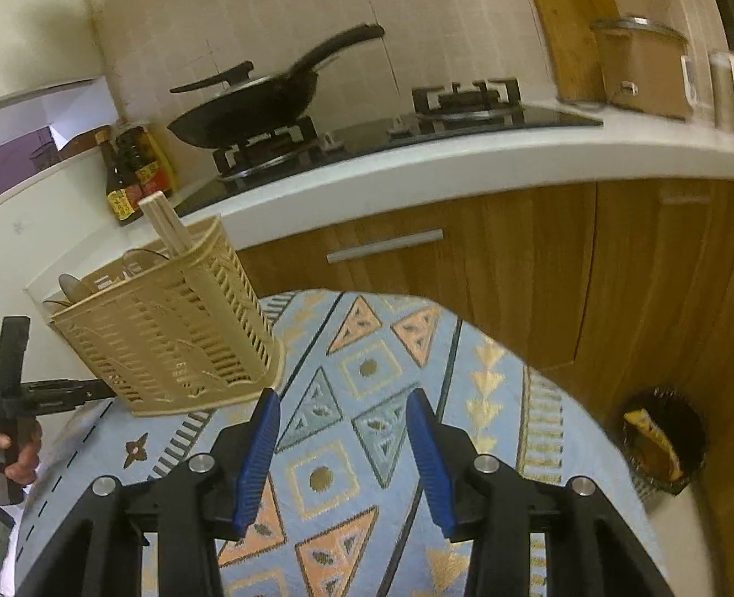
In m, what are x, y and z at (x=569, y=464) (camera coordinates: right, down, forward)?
(0.131, 0.102, 0.168)

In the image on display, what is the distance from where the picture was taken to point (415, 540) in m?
0.16

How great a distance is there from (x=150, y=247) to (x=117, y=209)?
0.66 m

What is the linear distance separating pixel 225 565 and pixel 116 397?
27.7 cm

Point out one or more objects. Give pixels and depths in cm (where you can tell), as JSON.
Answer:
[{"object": "black bin", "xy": [661, 439]}, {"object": "basket", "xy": [169, 340], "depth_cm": 23.2}, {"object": "wooden cabinet", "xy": [512, 290], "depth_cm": 45.9}]

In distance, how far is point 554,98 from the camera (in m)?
0.73

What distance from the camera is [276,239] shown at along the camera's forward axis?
1.338 ft

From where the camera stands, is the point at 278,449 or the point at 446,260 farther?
the point at 446,260

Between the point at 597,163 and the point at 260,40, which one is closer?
the point at 597,163

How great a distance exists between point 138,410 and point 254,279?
23.1cm

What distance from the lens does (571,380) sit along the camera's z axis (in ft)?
1.86

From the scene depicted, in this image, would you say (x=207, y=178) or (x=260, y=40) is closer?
(x=260, y=40)

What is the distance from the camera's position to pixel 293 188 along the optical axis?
1.227 ft

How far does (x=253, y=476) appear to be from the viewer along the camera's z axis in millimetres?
79

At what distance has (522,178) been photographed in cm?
34.9

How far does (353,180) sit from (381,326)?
6.45 inches

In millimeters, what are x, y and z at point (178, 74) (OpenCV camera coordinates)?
(-539, -676, 725)

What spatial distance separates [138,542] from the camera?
2.12 inches
